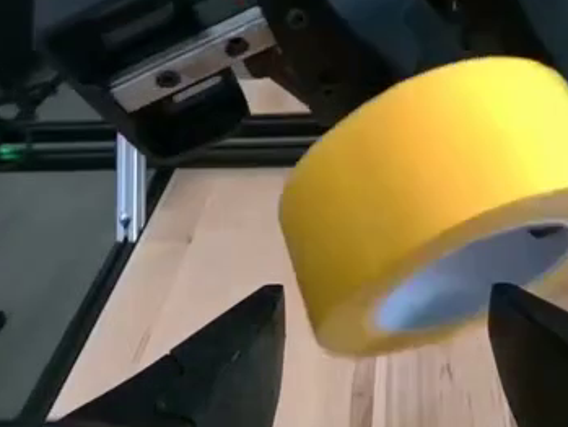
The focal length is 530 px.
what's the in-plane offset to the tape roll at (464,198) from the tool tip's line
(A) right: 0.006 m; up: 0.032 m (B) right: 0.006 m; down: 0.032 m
A
